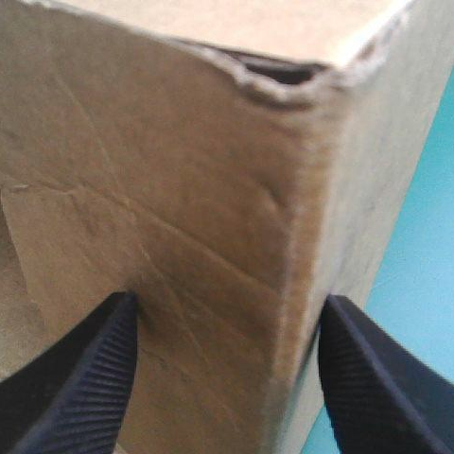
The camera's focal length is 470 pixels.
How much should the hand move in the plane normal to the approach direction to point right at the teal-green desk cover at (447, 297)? right: 110 mm, then down: 53 mm
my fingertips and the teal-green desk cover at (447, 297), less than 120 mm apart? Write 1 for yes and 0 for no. 0
